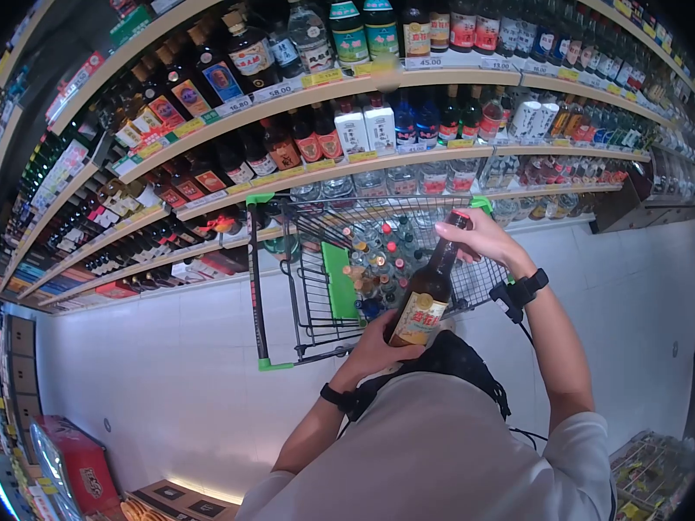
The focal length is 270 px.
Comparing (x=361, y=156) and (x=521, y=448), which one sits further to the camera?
(x=361, y=156)

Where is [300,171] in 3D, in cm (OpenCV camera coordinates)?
(-15.3, -29.2, 83.3)

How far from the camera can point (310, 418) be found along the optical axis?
0.394m

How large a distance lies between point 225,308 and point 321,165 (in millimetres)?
1395

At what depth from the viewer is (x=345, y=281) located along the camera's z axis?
3.115 ft

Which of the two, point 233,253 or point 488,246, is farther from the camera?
point 233,253

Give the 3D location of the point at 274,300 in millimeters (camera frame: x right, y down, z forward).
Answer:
(-426, 233, 1513)

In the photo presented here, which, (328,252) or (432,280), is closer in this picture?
(432,280)

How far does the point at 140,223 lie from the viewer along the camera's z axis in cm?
95.6

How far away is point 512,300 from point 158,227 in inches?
54.76

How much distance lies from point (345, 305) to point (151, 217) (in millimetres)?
909

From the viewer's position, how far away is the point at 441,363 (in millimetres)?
539

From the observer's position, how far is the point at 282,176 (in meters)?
0.866

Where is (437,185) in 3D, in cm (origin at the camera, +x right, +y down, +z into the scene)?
(38.3, -32.0, 106.9)

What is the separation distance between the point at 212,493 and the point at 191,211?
2.135 meters

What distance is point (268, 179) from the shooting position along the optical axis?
86.6cm

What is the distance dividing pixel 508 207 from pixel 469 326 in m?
0.702

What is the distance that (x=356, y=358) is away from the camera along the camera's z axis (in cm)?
42.0

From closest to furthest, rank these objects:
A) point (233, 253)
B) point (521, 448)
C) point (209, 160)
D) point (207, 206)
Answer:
point (521, 448), point (209, 160), point (207, 206), point (233, 253)

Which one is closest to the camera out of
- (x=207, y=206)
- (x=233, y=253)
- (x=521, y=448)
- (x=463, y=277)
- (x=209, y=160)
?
(x=521, y=448)

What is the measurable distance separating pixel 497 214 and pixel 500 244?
1136 millimetres

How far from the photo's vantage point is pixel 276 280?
1.538m

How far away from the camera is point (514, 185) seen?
1065 millimetres
